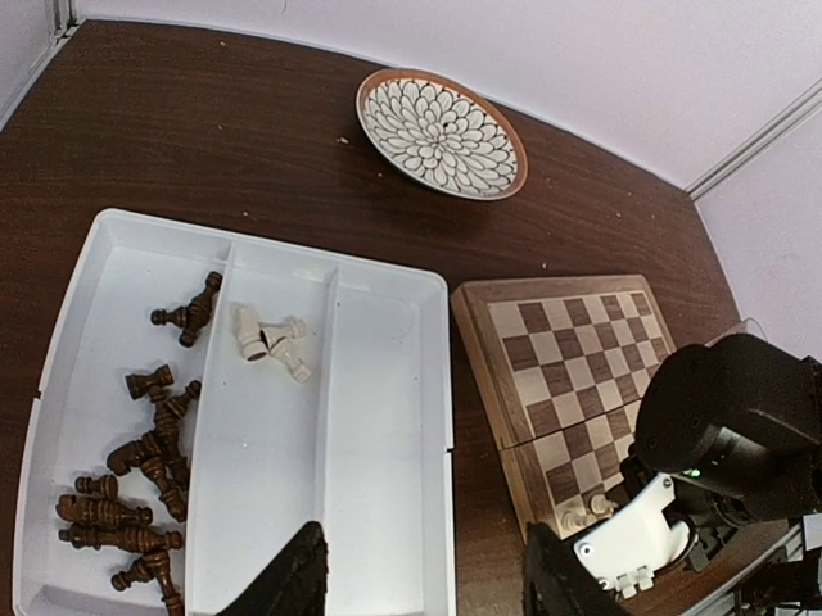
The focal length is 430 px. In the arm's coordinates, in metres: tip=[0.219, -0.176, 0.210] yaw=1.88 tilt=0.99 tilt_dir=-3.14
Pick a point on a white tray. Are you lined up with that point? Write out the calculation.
White tray: at (347, 449)
Spot straight below the gripper: (298, 532)
Gap right in the image ≈ 0.029 m
Gap up in the image ≈ 0.061 m
Image right, in the arm's axes = (cos(yaw), sin(yaw)) = (cos(1.88), sin(1.88)) = (-0.304, 0.953)
Image up, in the arm's axes = (-sin(yaw), cos(yaw)) = (-0.953, -0.304)
Move = gap right × image right + gap up × image up = 0.029 × (-0.304, 0.953) + 0.061 × (-0.953, -0.304) = (-0.067, 0.009) m
New position = tip + move = (0.219, -0.176) + (-0.067, 0.009) = (0.152, -0.167) m
Distance to move = √((-0.067)² + 0.009²) = 0.068 m
Lined up (within 0.02 m)? 0.068 ≥ 0.02, so no
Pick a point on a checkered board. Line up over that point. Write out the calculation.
Checkered board: at (567, 352)
Spot straight below the gripper: (298, 532)
Gap right in the image ≈ 0.220 m
Gap up in the image ≈ 0.162 m
Image right, in the arm's axes = (cos(yaw), sin(yaw)) = (cos(1.88), sin(1.88)) = (-0.304, 0.953)
Image up, in the arm's axes = (-sin(yaw), cos(yaw)) = (-0.953, -0.304)
Move = gap right × image right + gap up × image up = 0.220 × (-0.304, 0.953) + 0.162 × (-0.953, -0.304) = (-0.221, 0.160) m
New position = tip + move = (0.219, -0.176) + (-0.221, 0.160) = (-0.002, -0.016) m
Distance to move = √((-0.221)² + 0.160²) = 0.273 m
Lined up before moving (within 0.02 m)? 0.273 ≥ 0.02, so no
